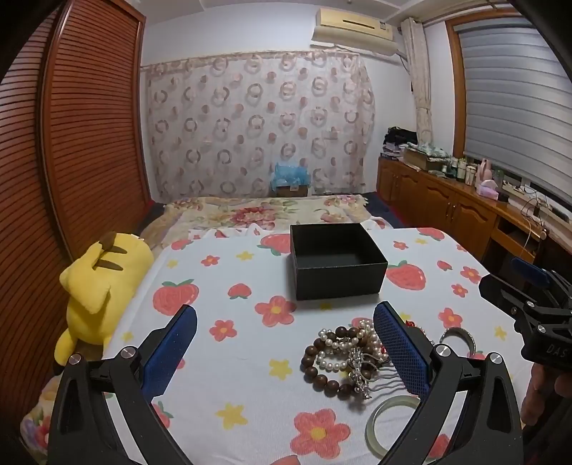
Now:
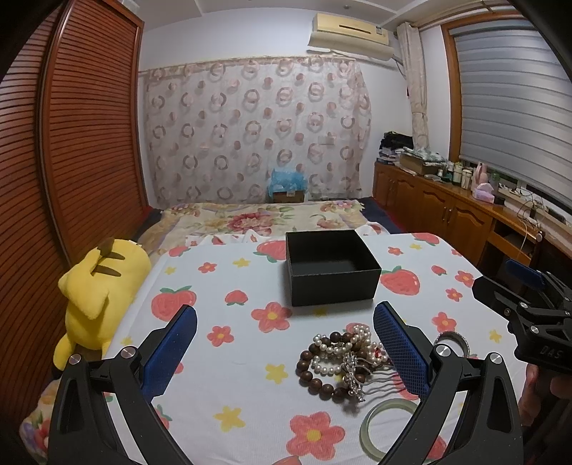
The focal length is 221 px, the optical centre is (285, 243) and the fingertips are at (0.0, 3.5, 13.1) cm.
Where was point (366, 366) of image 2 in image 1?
[372, 362]
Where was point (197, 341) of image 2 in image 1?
[198, 338]
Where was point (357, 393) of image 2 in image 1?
[363, 390]
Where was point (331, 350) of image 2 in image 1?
[336, 345]
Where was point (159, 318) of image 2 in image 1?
[161, 312]
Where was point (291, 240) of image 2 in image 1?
[296, 233]
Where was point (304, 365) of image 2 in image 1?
[309, 361]
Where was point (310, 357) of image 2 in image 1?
[315, 352]
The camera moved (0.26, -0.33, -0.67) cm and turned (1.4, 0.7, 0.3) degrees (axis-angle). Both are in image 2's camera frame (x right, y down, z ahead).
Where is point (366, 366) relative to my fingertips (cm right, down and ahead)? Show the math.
Same point in image 1: (372, 362)
Lens distortion: too large to triangulate
Estimated depth ≈ 20.2 cm
Right of the camera ≈ 8.8 cm
Down from the camera ≈ 13.4 cm
From the fingertips = (right, down, depth) - fingertips = (8.8, 13.4, 20.2) - (0.0, 3.5, 13.1) = (8.8, 9.9, 7.1) cm
If I closed now, would that point be between the fingertips? no
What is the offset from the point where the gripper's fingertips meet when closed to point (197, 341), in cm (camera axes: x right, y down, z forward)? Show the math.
Same point in image 1: (198, 338)
Lens distortion: too large to triangulate
Estimated depth ≈ 24.9 cm
Right of the camera ≈ -11.4 cm
Down from the camera ≈ 12.7 cm
From the fingertips = (right, down, depth) - fingertips = (-11.4, 12.7, 24.9) - (0.0, 3.5, 13.1) = (-11.4, 9.2, 11.8) cm
If I closed now, would that point be between the fingertips? no
